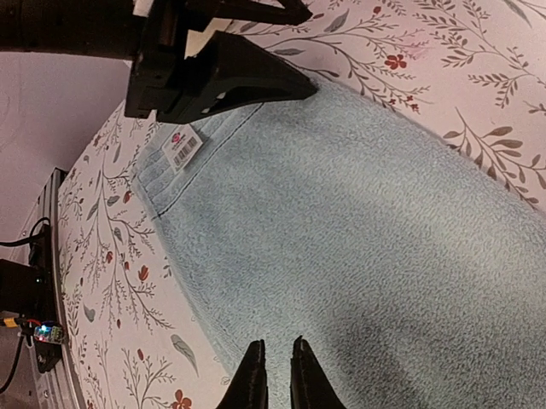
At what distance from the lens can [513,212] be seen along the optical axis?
96 mm

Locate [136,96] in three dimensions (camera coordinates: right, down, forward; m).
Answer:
(-0.061, -0.047, 0.114)

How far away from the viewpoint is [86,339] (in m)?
0.21

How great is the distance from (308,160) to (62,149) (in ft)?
1.42

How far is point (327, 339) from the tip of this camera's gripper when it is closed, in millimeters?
37

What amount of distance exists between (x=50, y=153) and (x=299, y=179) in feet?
1.46

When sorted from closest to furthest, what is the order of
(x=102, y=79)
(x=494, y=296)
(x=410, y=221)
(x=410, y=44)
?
(x=494, y=296)
(x=410, y=221)
(x=410, y=44)
(x=102, y=79)

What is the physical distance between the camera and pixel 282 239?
15.1cm

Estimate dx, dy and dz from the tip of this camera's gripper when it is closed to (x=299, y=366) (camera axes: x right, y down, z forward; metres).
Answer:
(0.006, -0.006, -0.021)

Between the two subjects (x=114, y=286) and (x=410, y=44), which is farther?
(x=114, y=286)

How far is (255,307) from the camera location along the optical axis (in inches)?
5.68

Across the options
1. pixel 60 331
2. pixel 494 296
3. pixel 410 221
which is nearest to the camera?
pixel 494 296

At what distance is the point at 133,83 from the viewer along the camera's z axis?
103mm

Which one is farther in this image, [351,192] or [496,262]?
[351,192]

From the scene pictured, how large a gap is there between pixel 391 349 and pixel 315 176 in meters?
0.09

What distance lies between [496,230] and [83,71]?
0.47 meters

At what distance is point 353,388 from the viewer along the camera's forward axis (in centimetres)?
10.7

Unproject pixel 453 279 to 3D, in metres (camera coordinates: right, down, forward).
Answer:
(0.075, 0.032, 0.103)

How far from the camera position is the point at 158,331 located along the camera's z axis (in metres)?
0.17

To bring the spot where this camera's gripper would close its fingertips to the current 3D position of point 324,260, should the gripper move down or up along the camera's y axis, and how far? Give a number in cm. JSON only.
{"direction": "up", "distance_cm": 2.5}

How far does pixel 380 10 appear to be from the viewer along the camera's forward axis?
6.96 inches

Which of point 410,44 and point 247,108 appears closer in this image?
point 410,44

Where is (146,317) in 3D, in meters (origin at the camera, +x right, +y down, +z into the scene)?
(-0.090, 0.080, 0.180)

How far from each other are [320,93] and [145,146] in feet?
0.57

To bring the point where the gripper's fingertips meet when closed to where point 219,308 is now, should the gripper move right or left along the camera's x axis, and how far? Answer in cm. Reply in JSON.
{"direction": "left", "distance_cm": 3.2}

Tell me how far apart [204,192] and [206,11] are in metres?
0.12

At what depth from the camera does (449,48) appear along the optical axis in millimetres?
140
